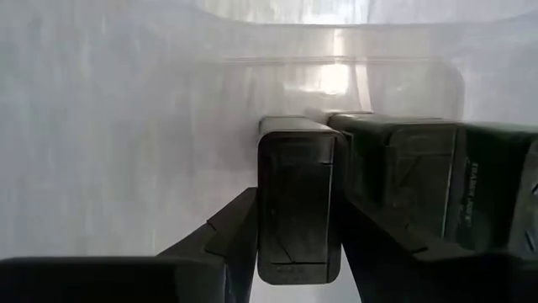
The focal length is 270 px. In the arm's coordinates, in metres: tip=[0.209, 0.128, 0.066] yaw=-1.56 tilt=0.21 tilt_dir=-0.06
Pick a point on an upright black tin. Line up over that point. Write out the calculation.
Upright black tin: at (299, 198)
Where the gripper would land: (296, 199)
Gap right in the image ≈ 0.000 m
Gap up in the image ≈ 0.005 m
Image right, in the arm's axes = (cos(yaw), sin(yaw)) = (cos(-1.56), sin(-1.56)) = (0.011, -1.000)
Image up, in the arm's axes = (-sin(yaw), cos(yaw)) = (1.000, 0.011)
Move = gap right × image right + gap up × image up = 0.000 × (0.011, -1.000) + 0.005 × (1.000, 0.011) = (0.005, 0.000) m
Target = tip + move = (0.209, 0.128) + (0.005, 0.000) = (0.214, 0.128) m
Distance to move = √(0.005² + 0.000²) = 0.005 m
Lined up before moving (within 0.02 m)? 0.005 < 0.02, so yes
